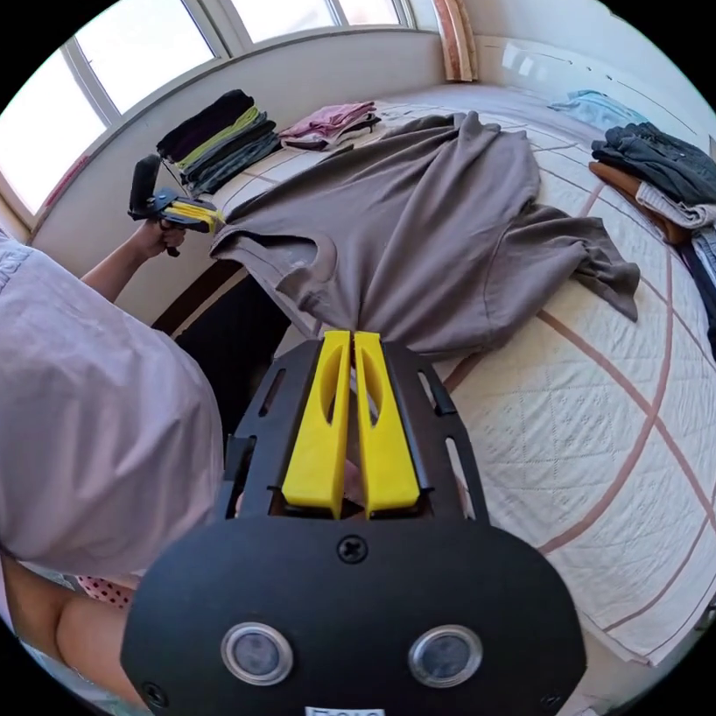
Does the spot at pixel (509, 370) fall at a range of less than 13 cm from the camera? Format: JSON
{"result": false}
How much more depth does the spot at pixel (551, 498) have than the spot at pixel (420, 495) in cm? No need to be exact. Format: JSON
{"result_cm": 9}
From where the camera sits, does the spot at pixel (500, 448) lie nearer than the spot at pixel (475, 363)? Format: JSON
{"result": true}
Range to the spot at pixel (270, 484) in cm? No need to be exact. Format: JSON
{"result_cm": 6}
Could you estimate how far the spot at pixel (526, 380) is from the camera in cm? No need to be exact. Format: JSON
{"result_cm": 19}
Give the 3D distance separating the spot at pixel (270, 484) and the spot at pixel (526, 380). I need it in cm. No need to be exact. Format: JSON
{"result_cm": 23}
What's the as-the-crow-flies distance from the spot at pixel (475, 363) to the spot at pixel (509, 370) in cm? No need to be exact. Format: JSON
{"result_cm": 3}
